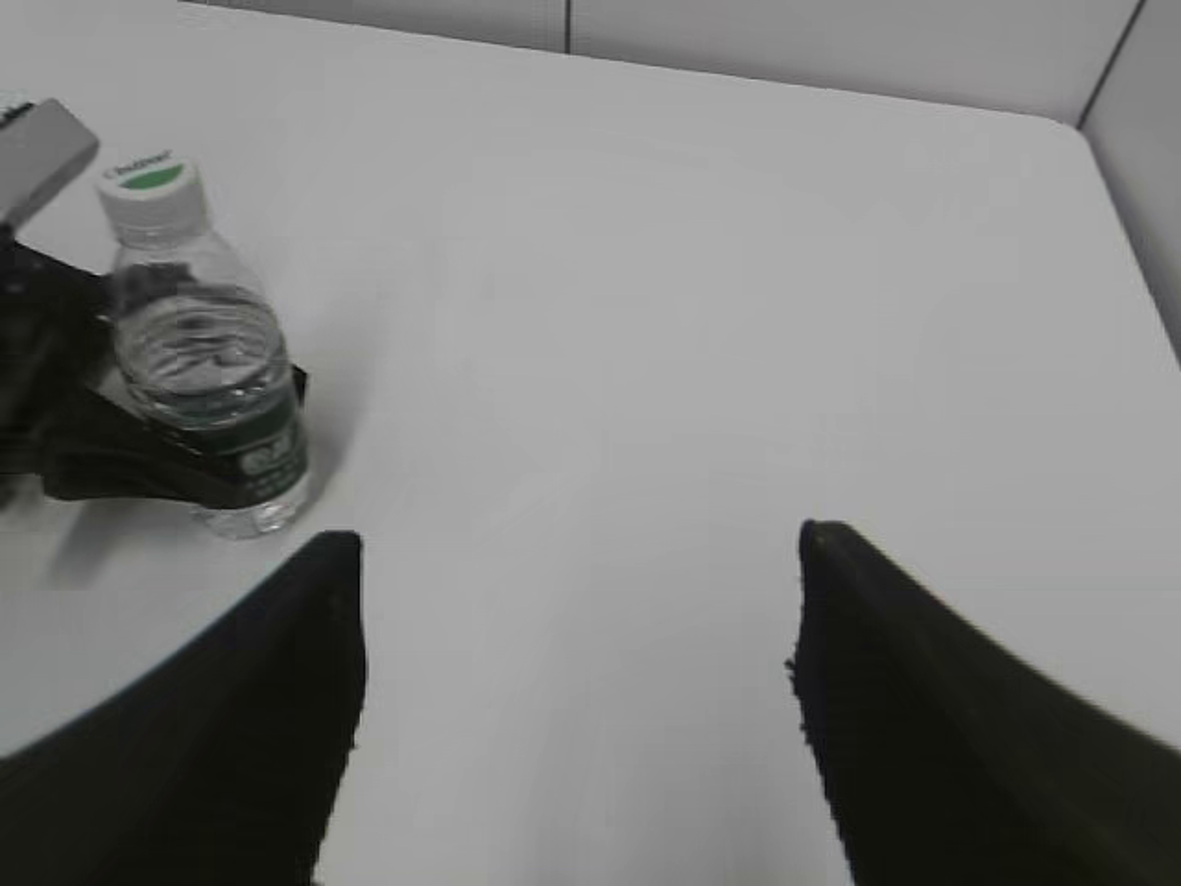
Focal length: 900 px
the white cap broader than 5 cm
No.
Find the distance between the bottle and the camera. Report lengths in cm.
35.1 cm.
What's the z-distance of the white cap from the camera in cm?
31.3 cm.
